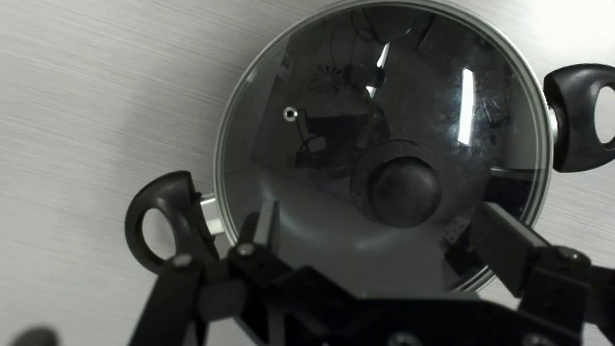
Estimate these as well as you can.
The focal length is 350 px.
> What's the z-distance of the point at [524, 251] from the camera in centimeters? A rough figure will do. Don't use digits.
thirteen centimetres
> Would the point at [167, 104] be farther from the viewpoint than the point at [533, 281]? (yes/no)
yes
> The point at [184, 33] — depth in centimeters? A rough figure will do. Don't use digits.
thirty-four centimetres
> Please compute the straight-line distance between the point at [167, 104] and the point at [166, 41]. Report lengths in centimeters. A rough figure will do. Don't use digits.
six centimetres
